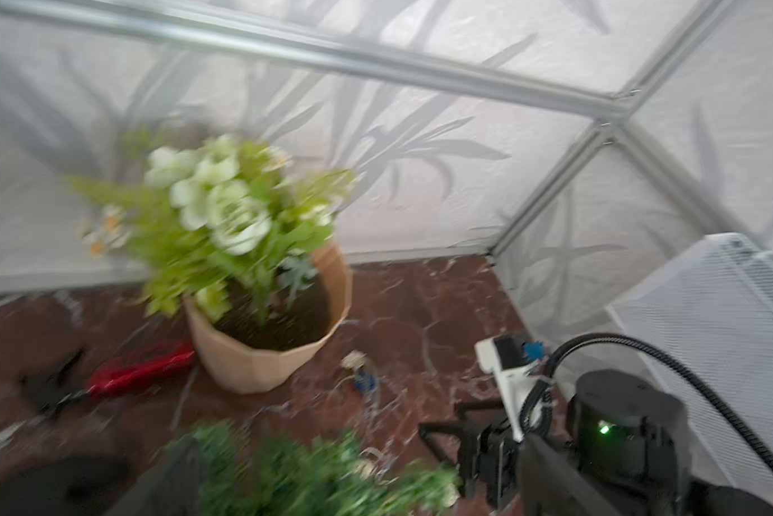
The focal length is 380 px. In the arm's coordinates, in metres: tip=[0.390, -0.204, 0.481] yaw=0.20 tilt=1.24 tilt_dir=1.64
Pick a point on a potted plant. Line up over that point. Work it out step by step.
Potted plant: at (227, 226)
Going straight down, the gripper lands: below the picture
Gap right in the picture ≈ -0.061 m
Gap up in the picture ≈ 0.206 m
Picture right, in the arm's axes = (cos(yaw), sin(yaw)) = (cos(0.20), sin(0.20)) = (0.980, 0.199)
Picture up, in the arm's axes = (-sin(yaw), cos(yaw)) = (-0.199, 0.980)
Move = gap right * picture right + gap up * picture up = -0.061 * (0.980, 0.199) + 0.206 * (-0.199, 0.980) = (-0.101, 0.190) m
Target = tip + move = (0.390, -0.204) + (-0.101, 0.190) = (0.289, -0.014) m
Length of the move = sqrt((-0.101)^2 + 0.190^2) = 0.215 m
Lined up to begin with (within 0.02 m)? 0.215 >= 0.02, so no
